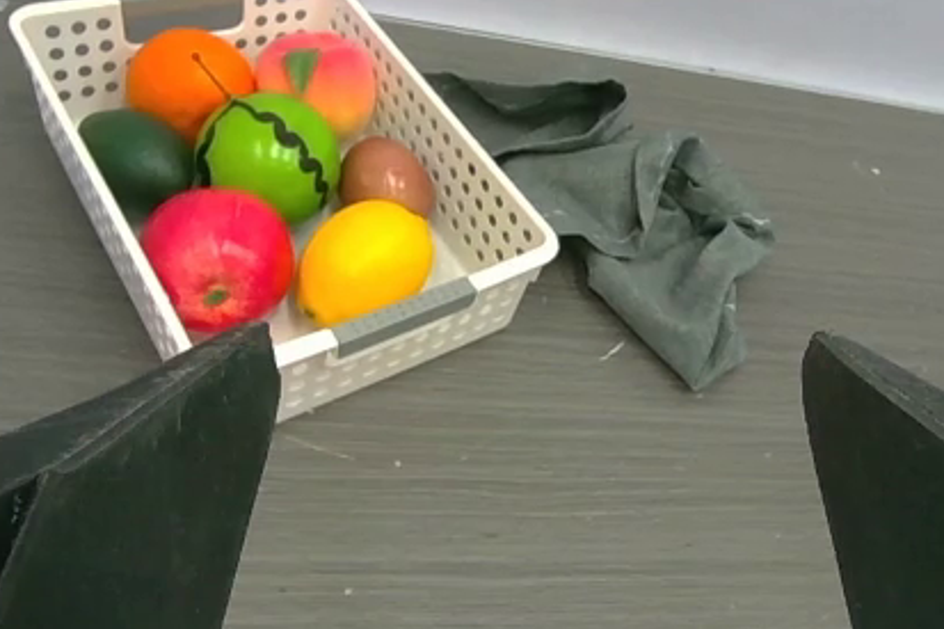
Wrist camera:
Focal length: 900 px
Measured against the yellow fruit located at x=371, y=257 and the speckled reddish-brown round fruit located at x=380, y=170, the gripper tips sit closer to the yellow fruit.
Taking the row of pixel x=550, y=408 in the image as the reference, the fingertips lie above it.
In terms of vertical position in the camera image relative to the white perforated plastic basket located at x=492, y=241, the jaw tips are further down.
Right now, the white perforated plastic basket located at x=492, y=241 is 40 centimeters from the gripper tips.
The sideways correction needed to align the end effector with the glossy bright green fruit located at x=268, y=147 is 16 centimeters left.
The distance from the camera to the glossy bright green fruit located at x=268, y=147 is 50 centimeters.
